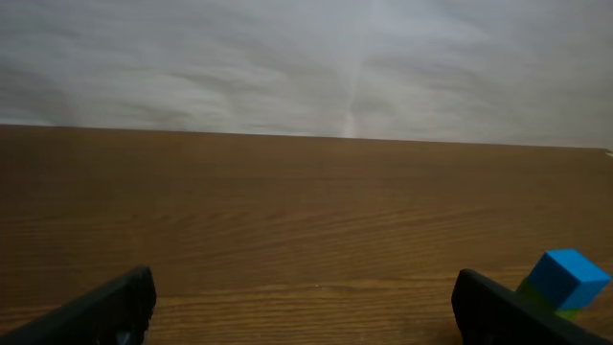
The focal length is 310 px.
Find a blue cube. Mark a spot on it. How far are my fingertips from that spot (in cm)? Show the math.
Where the fingertips would meet: pixel (300, 288), depth ≈ 9.6 cm
Blue cube: pixel (569, 279), depth ≈ 19.8 cm
Forward = object depth - fingertip depth = 19.8 - 9.6 = 10.2 cm
Right of the fingertips ≈ 17.4 cm
Down from the fingertips ≈ 3.3 cm
Total distance = √(forward² + right² + down²) = √(10.2² + 17.4² + 3.3²) = 20.4 cm
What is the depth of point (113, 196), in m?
0.406
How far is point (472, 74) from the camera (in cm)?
67.3
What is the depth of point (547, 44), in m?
0.669
